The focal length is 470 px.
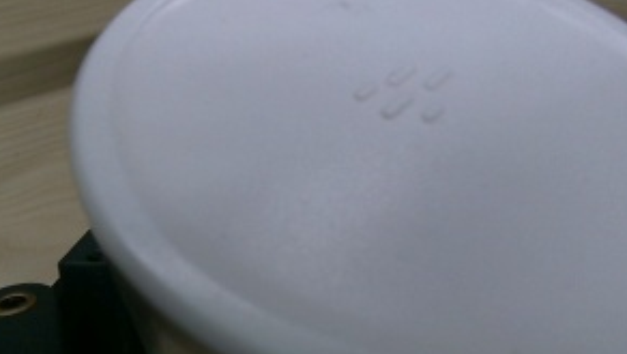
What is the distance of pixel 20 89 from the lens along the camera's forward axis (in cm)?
20.9

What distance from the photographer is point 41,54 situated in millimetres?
228

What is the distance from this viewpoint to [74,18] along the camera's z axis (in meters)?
0.254

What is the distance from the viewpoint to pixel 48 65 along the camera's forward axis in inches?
8.79

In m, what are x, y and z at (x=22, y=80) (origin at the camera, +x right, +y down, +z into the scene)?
(-0.138, -0.046, 0.213)

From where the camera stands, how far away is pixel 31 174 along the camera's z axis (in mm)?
176

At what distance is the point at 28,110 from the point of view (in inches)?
7.88

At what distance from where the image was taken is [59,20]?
0.820 feet

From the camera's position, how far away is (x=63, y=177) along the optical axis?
17.8cm

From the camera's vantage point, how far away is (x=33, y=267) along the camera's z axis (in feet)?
0.491
